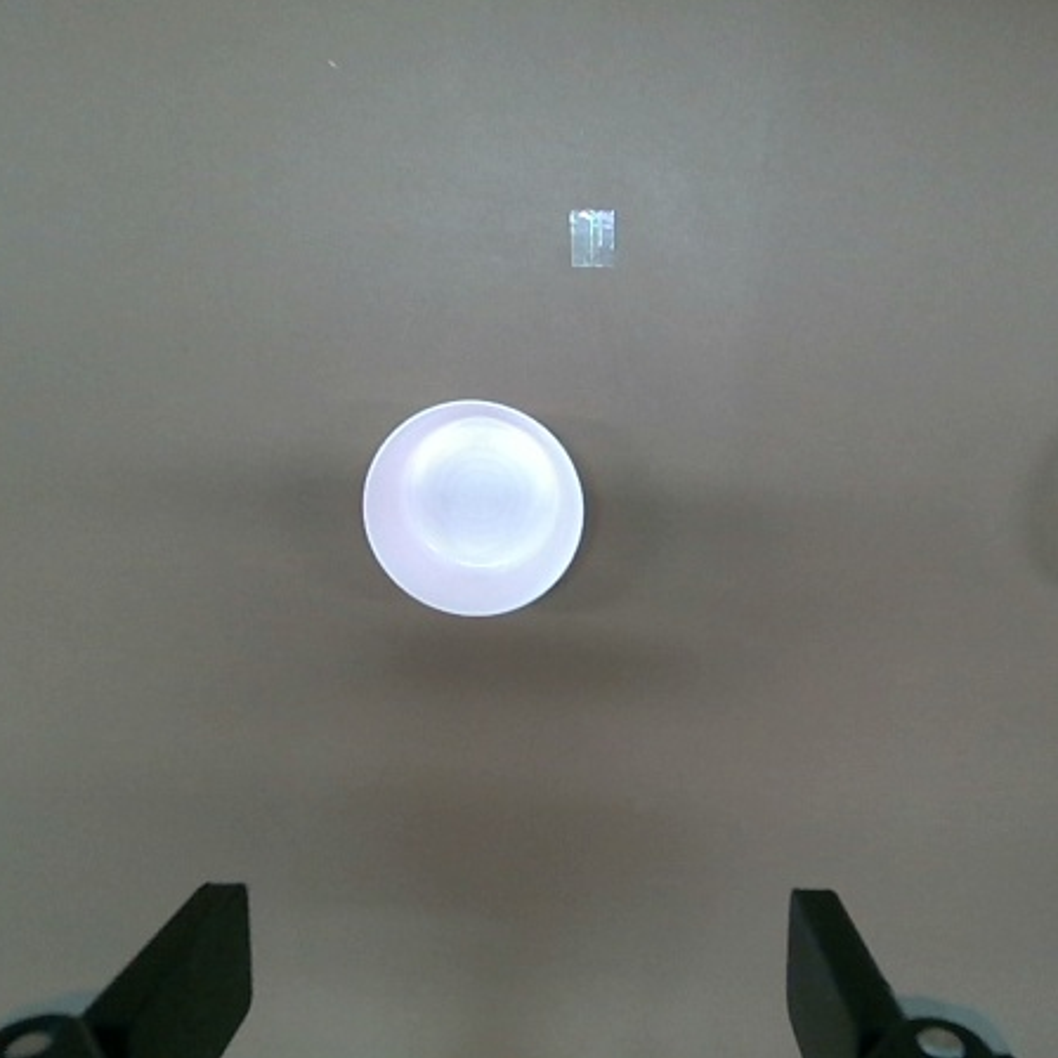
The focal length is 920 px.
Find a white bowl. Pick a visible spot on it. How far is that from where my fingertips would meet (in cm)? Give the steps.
Where the fingertips would meet: pixel (523, 906), depth ≈ 16.4 cm
White bowl: pixel (471, 485), depth ≈ 53.6 cm
Ahead = object depth - fingertip depth = 53.6 - 16.4 = 37.2 cm
Right of the fingertips ≈ -5.4 cm
Down from the fingertips ≈ -10.6 cm
Total distance = √(ahead² + right² + down²) = √(37.2² + (-5.4)² + (-10.6)²) = 39.1 cm
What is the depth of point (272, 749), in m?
0.581
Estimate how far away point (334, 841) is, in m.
0.600
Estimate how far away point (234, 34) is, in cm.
47.1
